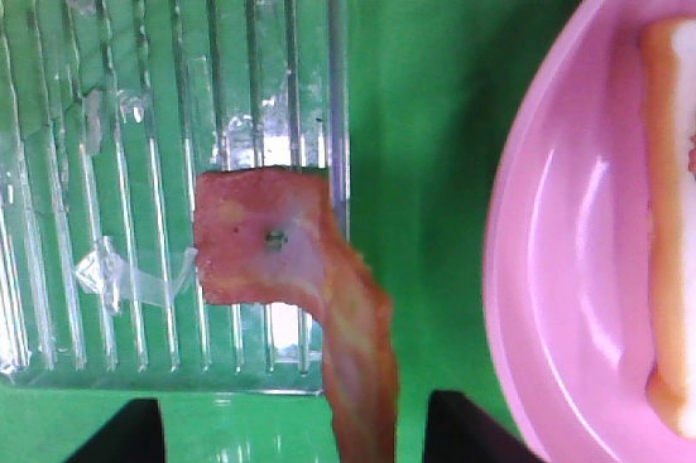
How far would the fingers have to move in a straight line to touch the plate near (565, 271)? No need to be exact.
10 cm
